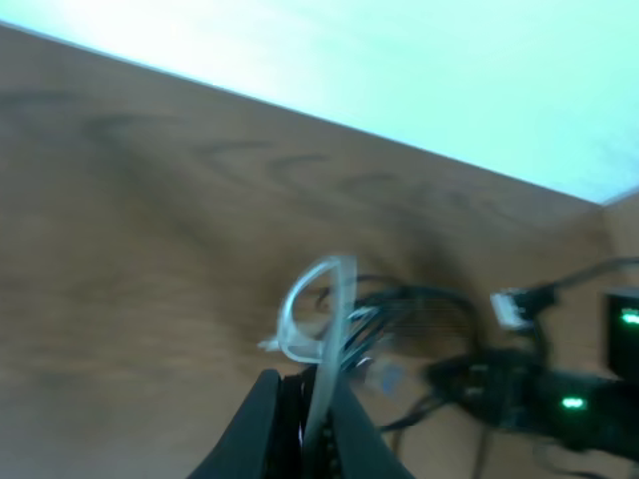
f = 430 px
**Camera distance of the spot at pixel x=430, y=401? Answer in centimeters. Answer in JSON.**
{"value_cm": 52.7}

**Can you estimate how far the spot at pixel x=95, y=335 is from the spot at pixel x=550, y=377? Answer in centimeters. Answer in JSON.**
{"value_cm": 38.7}

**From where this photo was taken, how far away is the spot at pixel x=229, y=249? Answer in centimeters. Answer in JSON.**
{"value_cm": 46.4}

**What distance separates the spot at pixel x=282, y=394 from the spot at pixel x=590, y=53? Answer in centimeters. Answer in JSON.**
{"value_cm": 64.5}

